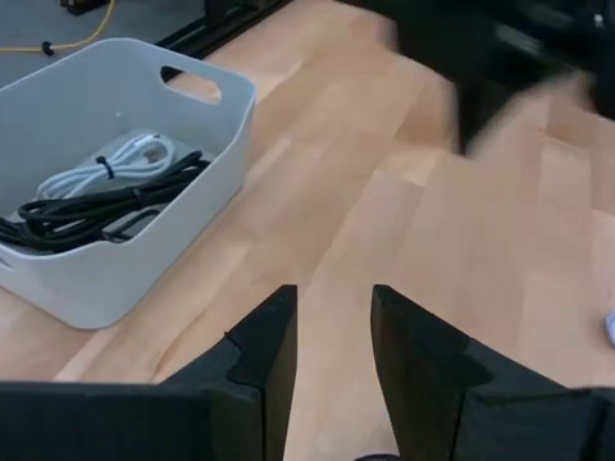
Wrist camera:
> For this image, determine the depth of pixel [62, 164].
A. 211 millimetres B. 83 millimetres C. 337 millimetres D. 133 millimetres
C
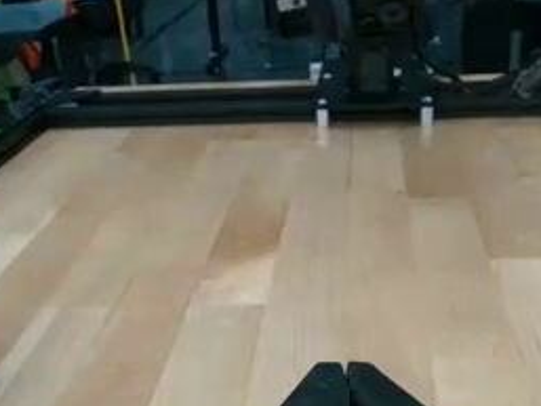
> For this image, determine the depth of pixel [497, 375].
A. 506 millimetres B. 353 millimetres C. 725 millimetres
B
